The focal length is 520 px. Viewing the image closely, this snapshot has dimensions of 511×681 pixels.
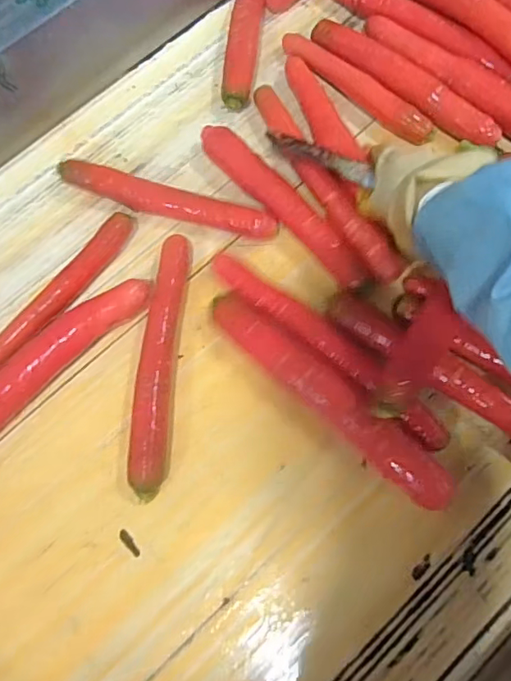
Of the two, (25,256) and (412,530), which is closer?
(412,530)

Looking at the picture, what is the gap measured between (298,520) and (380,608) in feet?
0.30

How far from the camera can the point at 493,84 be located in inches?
19.68

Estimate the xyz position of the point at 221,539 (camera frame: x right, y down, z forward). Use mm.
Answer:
(-30, 170, 475)

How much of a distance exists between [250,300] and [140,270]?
13.4cm

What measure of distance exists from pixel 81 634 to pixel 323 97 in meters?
0.55

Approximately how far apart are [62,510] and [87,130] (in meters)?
0.41

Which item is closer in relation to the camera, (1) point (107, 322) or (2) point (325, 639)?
(2) point (325, 639)

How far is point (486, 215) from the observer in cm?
33.1

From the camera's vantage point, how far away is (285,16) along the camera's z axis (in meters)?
0.59

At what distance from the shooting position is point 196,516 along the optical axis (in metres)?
0.48

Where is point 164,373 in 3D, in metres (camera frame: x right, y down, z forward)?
(-0.084, 0.027, 0.485)

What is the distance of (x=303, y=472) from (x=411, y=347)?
0.14 m

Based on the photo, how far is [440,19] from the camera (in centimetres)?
52.0

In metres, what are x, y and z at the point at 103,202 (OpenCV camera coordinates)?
(-0.170, -0.157, 0.565)

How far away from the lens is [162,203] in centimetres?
52.7

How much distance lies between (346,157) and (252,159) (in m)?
0.10

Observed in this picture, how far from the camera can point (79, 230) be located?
0.56m

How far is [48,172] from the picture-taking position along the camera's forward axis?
1.854ft

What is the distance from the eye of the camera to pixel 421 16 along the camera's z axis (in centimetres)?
52.8
